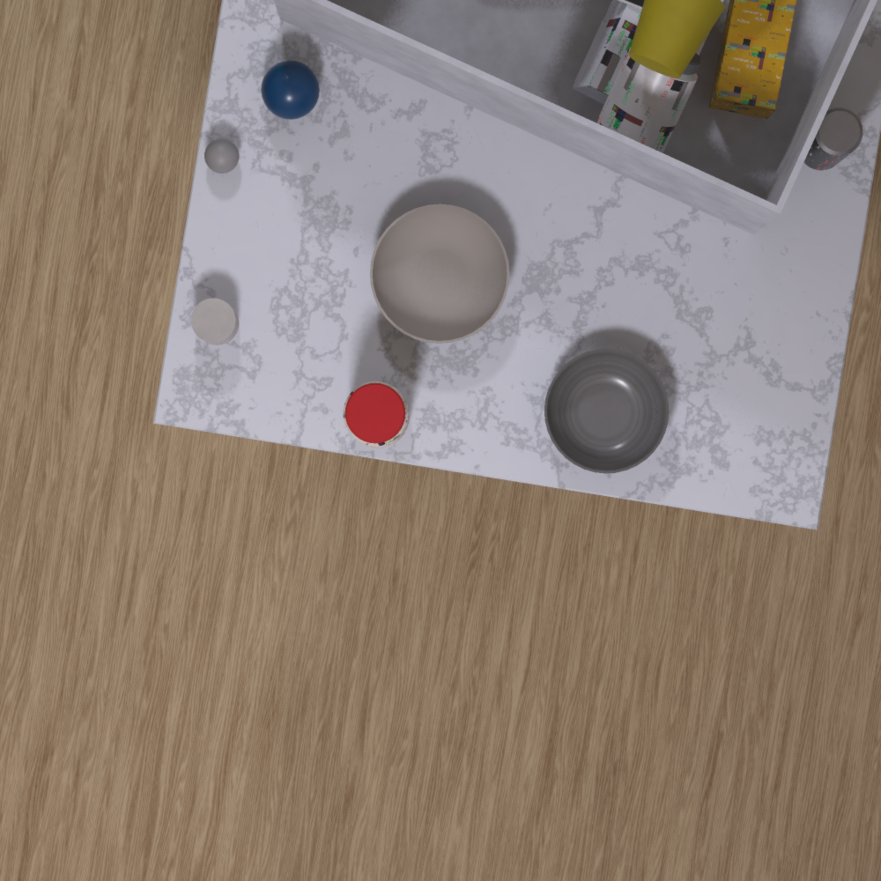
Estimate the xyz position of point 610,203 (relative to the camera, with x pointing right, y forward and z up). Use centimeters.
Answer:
(19.5, 283.7, 27.2)

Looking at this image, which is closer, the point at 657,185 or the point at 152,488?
the point at 657,185

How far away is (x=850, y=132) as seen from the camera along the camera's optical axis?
2705mm

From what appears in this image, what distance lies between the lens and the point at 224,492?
3747 mm

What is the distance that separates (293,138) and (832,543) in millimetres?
1289

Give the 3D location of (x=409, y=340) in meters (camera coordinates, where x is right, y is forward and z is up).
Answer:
(-0.036, 2.835, 0.115)

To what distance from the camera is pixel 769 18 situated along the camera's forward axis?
9.084 feet

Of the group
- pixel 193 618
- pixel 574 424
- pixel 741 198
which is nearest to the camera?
pixel 741 198

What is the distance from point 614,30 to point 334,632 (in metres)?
1.296

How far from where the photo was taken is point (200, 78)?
3758 mm

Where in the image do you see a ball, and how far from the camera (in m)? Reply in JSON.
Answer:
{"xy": [221, 156], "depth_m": 2.799}

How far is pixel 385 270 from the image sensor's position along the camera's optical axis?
281.6 centimetres

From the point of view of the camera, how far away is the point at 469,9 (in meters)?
2.839

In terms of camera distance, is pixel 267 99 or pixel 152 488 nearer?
pixel 267 99

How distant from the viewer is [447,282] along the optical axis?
2832mm

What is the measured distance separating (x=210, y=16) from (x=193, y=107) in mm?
141

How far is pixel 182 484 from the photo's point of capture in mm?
3747

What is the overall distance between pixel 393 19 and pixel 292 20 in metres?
0.118

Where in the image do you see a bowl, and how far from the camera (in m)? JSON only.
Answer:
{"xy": [440, 273], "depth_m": 2.832}
